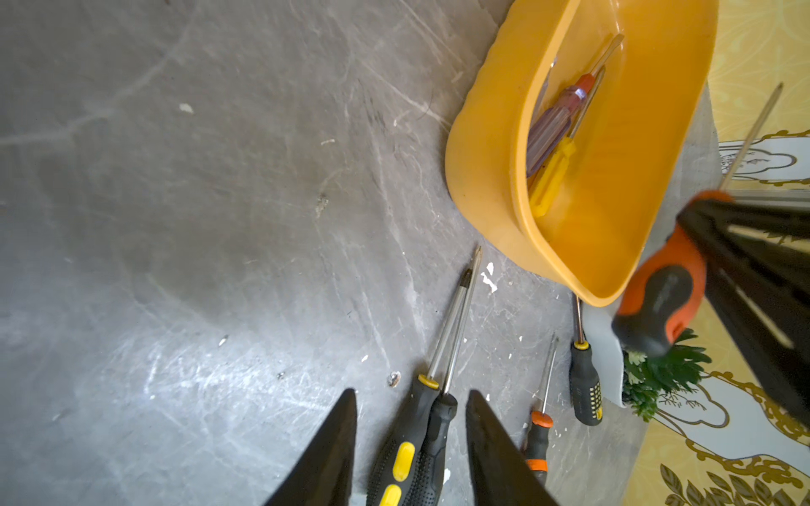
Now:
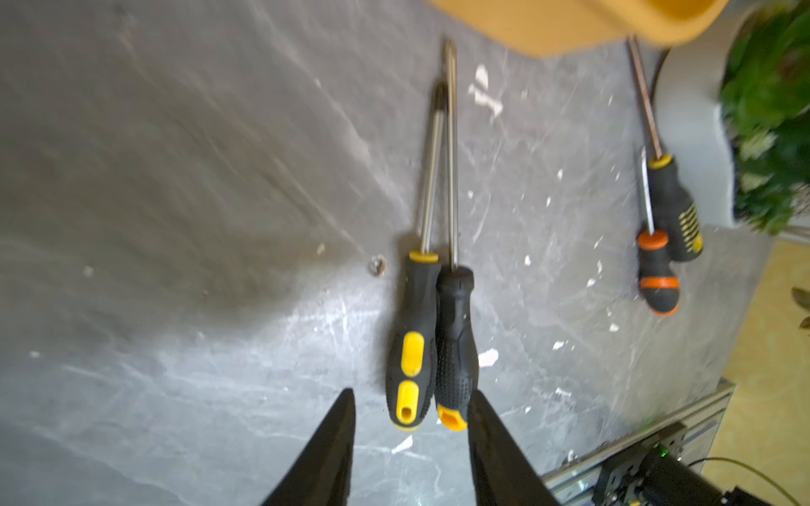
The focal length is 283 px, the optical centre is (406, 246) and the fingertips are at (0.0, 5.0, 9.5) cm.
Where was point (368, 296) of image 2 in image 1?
[379, 402]
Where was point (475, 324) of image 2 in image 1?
[447, 445]
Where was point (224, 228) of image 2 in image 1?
[315, 330]
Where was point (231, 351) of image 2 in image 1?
[275, 425]
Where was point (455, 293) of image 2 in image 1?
[443, 416]
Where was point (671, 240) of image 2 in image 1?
[582, 406]
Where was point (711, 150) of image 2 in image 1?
[612, 348]
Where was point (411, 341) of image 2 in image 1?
[405, 450]
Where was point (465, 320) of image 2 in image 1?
[443, 441]
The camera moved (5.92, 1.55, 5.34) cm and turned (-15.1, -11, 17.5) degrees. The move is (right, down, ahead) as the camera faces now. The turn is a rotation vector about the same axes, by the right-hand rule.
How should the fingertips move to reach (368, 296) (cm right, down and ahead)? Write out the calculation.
Match in image 1: (379, 402)
Lens distortion: small
Without the rotation = (379, 402) rotated by (15.1, 11, -17.5) degrees = (466, 310)
Parallax in x = 466 − 368 = 98 px
Pixels from centre = 466 − 406 = 60 px
Depth = (focal length × move right − pixels from centre × move ahead) ÷ parallax = (283 × 5.92 − 60 × 5.34) ÷ 98 = (1675.36 − 320.4) ÷ 98 = 1354.96 ÷ 98 = 13.8 cm
Right of the camera ≈ -1.9 cm
Down from the camera ≈ 2.3 cm
Offset = (right, down, depth) − fingertips = (-1.9, 2.3, 13.8) − (0.0, 5.0, 9.5) = (-1.9, -2.7, 4.3) cm
Between the fingers? no
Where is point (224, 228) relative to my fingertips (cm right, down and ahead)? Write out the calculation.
Match in image 1: (315, 330)
Lens distortion: small
Without the rotation = (315, 330) rotated by (15.1, 11, -17.5) degrees = (390, 266)
Parallax in x = 390 − 224 = 166 px
Pixels from centre = 390 − 406 = -16 px
Depth = (focal length × move right − pixels from centre × move ahead) ÷ parallax = (283 × 5.92 − (-16) × 5.34) ÷ 166 = (1675.36 − (-85.44)) ÷ 166 = 1760.8 ÷ 166 = 10.6 cm
Right of the camera = (x − centre x) × depth ÷ focal length = (224 − 406) × 10.6 ÷ 283 = -6.8 cm
Down from the camera = (y − centre y) × depth ÷ focal length = (228 − 246) × 10.6 ÷ 283 = -0.7 cm
Offset = (right, down, depth) − fingertips = (-6.8, -0.7, 10.6) − (0.0, 5.0, 9.5) = (-6.8, -5.7, 1.1) cm
Between the fingers? no
